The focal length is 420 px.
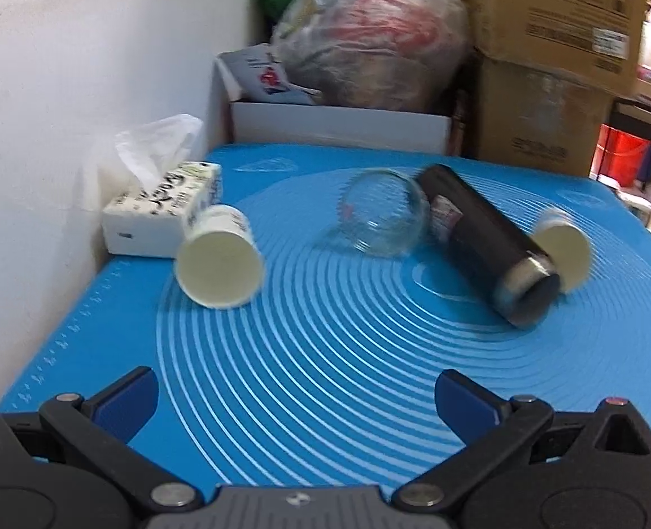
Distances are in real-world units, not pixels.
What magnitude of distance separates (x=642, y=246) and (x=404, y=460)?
0.47 metres

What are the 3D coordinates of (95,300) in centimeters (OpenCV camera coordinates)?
(-20.3, 3.1, 33.3)

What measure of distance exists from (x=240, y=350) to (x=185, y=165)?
24.8 centimetres

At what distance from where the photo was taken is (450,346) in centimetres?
30.6

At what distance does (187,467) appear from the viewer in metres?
0.21

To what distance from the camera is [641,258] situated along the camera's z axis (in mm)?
426

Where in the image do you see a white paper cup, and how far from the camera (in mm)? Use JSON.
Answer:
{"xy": [219, 256], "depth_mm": 314}

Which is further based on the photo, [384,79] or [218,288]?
[384,79]

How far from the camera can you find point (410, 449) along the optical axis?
0.762 feet

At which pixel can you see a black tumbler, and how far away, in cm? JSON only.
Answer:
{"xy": [490, 248], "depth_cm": 32.6}

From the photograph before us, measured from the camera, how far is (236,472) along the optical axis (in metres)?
0.21

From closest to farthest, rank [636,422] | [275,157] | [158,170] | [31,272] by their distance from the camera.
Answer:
[636,422] → [31,272] → [158,170] → [275,157]

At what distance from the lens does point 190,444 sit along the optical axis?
0.748ft

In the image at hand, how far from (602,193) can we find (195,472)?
0.70 meters

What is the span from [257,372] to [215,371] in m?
0.03

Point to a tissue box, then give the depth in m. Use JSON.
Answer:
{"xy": [162, 214], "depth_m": 0.362}

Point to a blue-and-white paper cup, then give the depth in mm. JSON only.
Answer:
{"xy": [563, 248], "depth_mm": 340}

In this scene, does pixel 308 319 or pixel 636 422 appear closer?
pixel 636 422

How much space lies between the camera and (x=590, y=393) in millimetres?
262

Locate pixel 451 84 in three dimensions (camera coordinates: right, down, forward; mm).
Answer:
(246, -346, 734)

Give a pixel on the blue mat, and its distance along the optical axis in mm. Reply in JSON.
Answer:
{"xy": [326, 355], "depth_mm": 296}

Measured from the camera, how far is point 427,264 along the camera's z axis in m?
0.40

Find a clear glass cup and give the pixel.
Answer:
(380,214)
